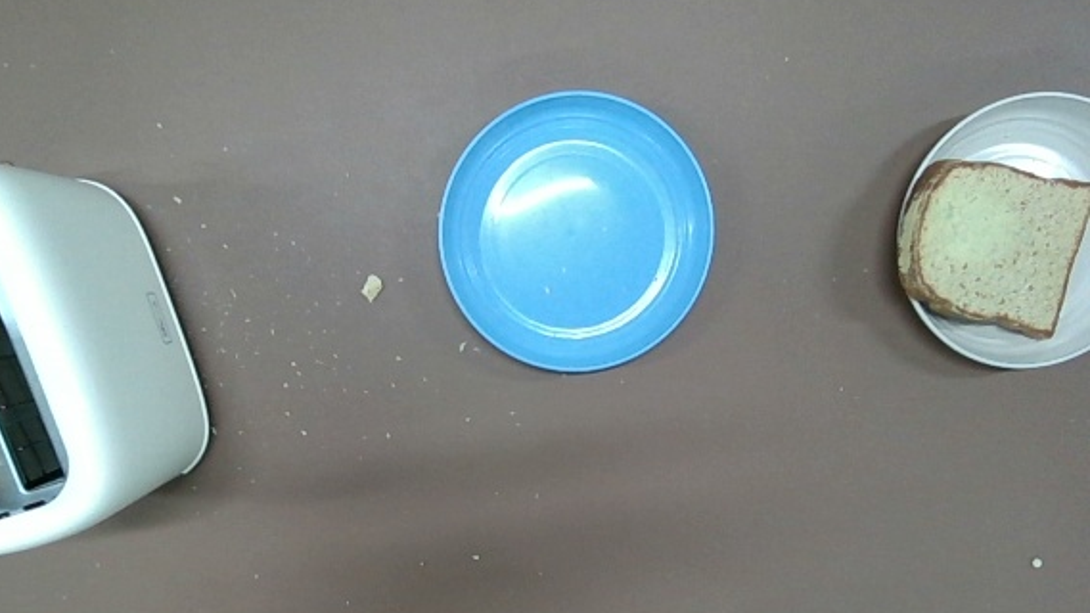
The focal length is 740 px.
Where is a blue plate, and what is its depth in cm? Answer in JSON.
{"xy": [577, 219], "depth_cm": 54.4}
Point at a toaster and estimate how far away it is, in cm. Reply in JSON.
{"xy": [27, 269], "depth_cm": 40.1}
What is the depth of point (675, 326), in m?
0.563
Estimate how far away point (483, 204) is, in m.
0.538
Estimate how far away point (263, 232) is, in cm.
55.2
